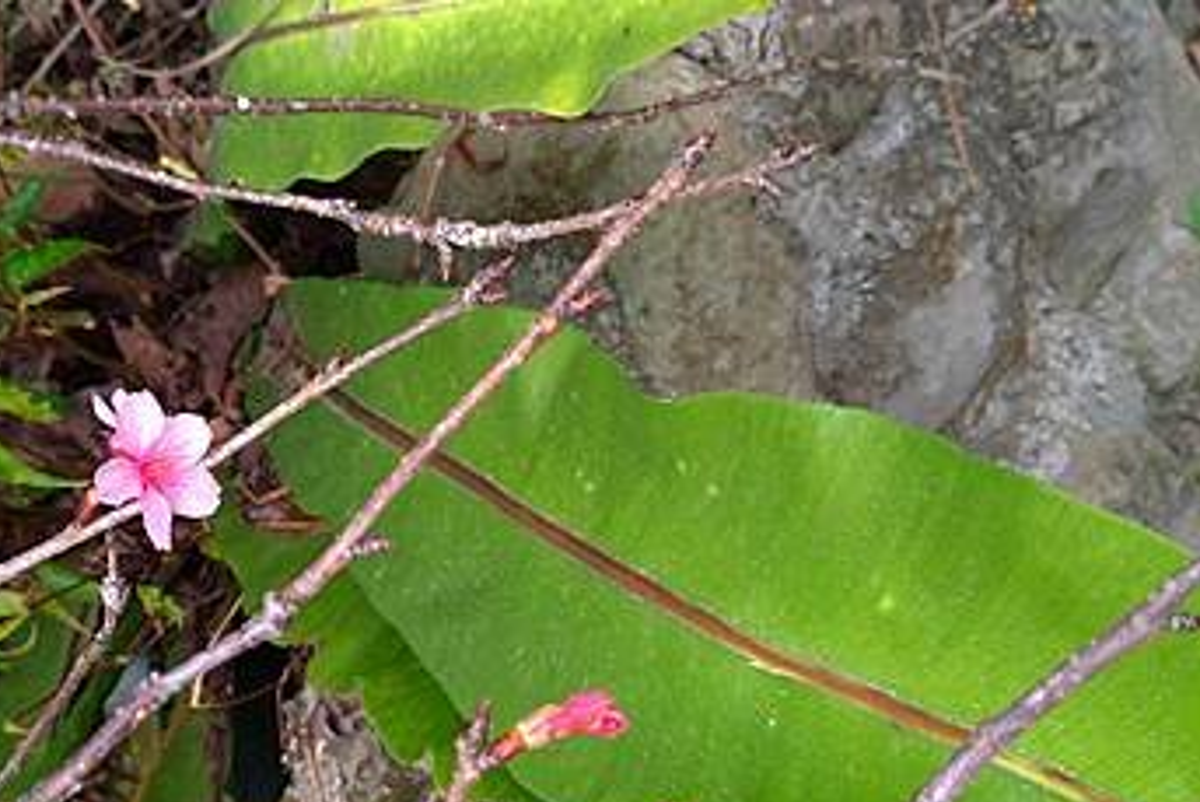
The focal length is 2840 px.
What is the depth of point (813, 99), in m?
0.867
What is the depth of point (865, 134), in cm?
88.3
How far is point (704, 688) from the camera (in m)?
0.705
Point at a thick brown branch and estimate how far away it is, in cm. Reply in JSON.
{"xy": [1142, 628], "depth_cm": 48.9}
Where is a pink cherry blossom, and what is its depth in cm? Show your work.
Pixel: (155, 464)
Edges: (120, 393), (183, 516)
Span in the image = √((183 - 120)² + (516 - 393)²) = 138 px
Actual span ≈ 2.9 cm
Distance from the camera = focal length · actual span / span in the image = 2840 · 2.9 / 138 = 59.7 cm
